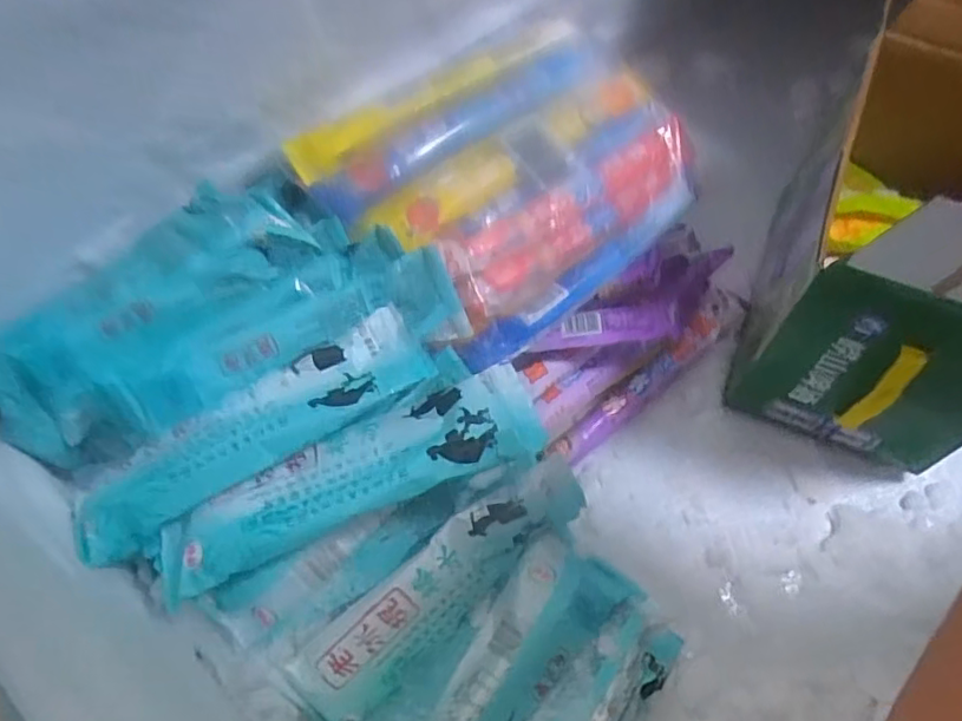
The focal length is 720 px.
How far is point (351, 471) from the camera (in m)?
0.35
